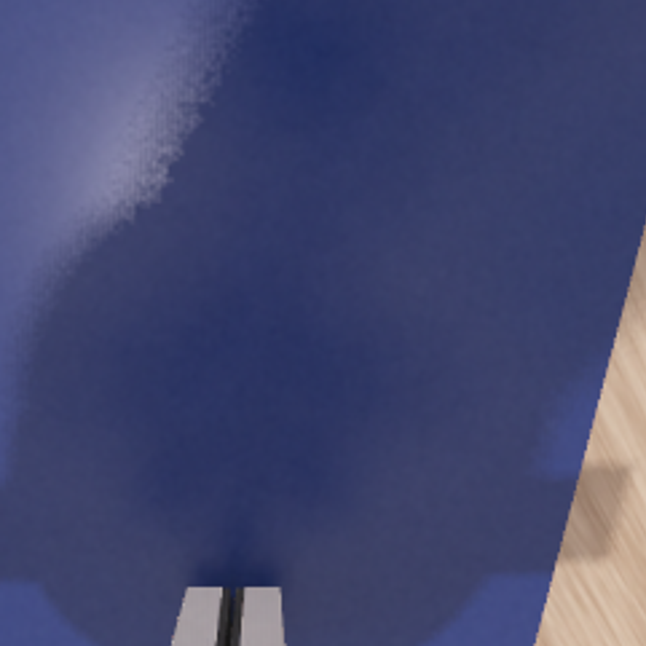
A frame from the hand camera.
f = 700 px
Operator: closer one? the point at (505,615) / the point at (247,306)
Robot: That's the point at (247,306).
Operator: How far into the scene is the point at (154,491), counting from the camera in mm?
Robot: That's 116 mm.
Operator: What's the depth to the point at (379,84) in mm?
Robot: Estimated at 96 mm.
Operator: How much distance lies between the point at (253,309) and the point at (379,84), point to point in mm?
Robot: Roughly 35 mm in a straight line.
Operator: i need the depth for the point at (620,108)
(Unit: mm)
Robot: Estimated at 100 mm.
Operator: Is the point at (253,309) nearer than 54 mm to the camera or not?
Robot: no
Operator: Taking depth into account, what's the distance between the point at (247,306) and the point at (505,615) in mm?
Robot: Around 78 mm, point to point.
